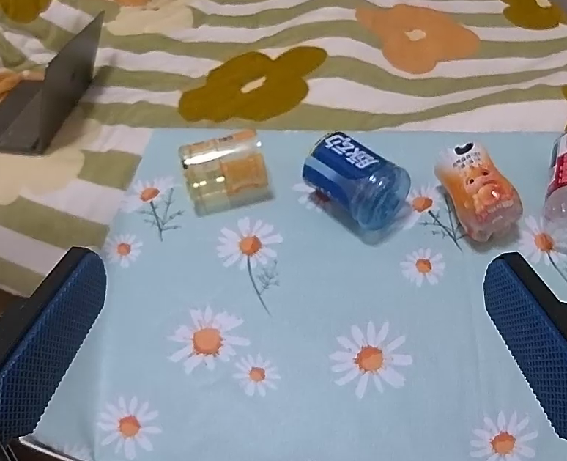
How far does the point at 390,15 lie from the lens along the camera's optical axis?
0.96 meters

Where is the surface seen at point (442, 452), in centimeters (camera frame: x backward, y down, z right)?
(-29.7, 17.4, 11.4)

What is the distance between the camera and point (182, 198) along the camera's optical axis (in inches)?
18.37

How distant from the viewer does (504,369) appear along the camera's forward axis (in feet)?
1.08

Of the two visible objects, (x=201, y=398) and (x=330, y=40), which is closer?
(x=201, y=398)

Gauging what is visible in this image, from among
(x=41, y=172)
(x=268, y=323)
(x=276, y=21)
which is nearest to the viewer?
(x=268, y=323)

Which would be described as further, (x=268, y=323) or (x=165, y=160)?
(x=165, y=160)

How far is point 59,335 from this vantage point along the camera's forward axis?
3.62 inches

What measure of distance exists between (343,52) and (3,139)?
74.4cm

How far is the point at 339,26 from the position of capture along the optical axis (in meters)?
0.91

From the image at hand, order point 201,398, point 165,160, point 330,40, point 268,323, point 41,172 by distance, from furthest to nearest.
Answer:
point 330,40
point 41,172
point 165,160
point 268,323
point 201,398

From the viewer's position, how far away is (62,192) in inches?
29.68

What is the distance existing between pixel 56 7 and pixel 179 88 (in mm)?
490

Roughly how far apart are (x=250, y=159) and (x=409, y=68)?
592 mm

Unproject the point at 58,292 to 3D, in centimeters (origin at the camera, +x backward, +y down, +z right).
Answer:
(-9.3, 1.6, -5.0)

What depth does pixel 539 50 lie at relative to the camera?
84.0 centimetres

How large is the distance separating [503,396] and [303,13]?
0.94m

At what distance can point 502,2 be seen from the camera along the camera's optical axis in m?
0.98

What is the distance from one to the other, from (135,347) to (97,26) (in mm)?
772

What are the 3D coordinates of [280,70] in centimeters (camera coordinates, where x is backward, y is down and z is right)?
(-86.6, -31.9, -0.6)

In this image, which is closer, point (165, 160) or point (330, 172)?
point (330, 172)

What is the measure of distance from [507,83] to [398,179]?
56.6cm

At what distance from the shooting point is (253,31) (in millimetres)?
999
